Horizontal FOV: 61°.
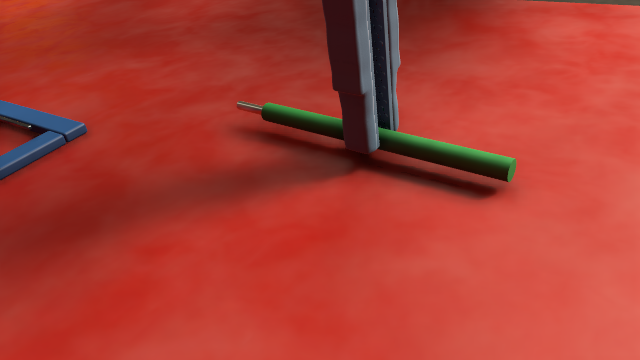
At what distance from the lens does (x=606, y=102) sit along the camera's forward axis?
33.4 centimetres

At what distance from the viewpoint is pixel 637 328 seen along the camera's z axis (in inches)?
7.73

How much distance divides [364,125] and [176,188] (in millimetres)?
114

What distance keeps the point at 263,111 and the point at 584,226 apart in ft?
0.648

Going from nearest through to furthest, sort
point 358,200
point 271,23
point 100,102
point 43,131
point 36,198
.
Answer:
point 358,200 < point 36,198 < point 43,131 < point 100,102 < point 271,23

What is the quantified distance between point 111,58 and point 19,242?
0.282m

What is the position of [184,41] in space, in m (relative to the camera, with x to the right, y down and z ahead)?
(-0.134, -0.137, 0.541)

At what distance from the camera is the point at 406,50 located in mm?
446

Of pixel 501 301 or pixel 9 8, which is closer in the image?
pixel 501 301

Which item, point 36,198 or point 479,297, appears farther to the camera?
point 36,198

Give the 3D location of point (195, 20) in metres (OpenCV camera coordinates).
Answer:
(-0.136, -0.174, 0.597)

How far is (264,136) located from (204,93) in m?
0.098

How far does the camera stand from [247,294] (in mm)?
236

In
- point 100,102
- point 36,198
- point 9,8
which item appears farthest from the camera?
point 9,8

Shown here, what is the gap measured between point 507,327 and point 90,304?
0.176 m

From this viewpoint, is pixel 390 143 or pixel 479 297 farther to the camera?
pixel 390 143

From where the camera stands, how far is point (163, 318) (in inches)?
9.09

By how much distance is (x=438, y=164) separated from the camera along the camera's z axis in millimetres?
290

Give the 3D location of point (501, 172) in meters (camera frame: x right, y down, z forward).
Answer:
(0.088, -0.004, 0.266)

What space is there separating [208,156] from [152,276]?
10.6 centimetres

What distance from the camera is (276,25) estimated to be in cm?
54.5

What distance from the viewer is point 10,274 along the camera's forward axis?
0.883ft

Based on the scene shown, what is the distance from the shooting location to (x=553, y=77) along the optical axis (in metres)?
0.371
